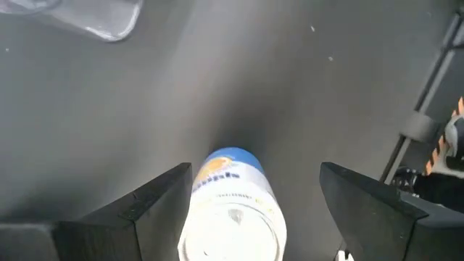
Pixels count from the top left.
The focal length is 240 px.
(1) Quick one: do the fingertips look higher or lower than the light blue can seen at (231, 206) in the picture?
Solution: Higher.
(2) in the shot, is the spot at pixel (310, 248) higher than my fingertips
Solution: No.
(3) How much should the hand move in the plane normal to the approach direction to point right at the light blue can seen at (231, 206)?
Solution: 0.011 meters left, 0.023 meters down.
